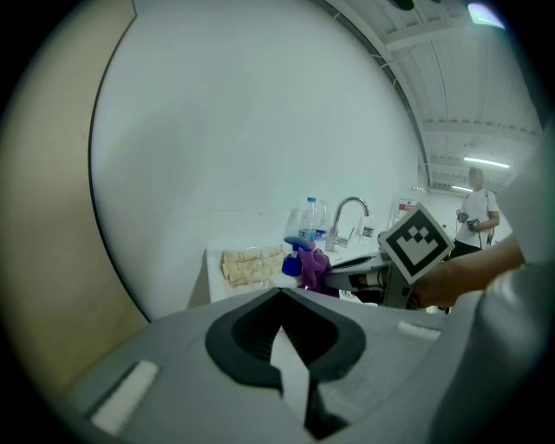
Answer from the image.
The spot at pixel 239,244 has a depth from the camera of forty-three centimetres.
Comparing the spot at pixel 290,241 with the spot at pixel 317,223, the nearer to the camera is the spot at pixel 290,241.
From where the picture was taken, the spot at pixel 313,125 is about forty-six centimetres away.
